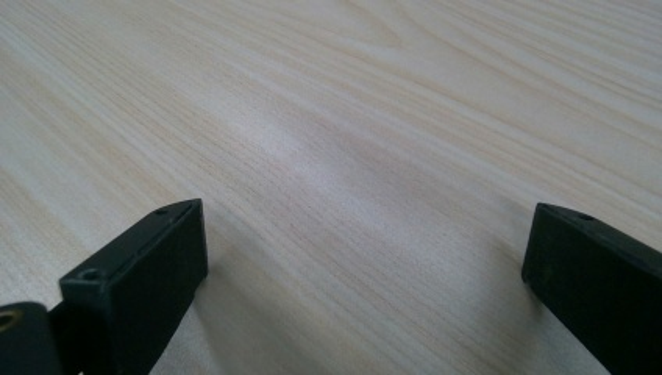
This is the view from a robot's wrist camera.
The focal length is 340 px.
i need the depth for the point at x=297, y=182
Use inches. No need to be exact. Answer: 4 in
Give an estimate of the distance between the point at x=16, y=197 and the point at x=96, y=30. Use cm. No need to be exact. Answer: 8 cm
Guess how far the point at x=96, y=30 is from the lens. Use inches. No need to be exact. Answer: 6 in
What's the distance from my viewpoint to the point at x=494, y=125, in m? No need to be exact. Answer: 0.12 m
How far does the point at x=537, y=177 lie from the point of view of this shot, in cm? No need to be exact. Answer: 11 cm
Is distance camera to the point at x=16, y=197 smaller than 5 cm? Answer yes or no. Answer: no
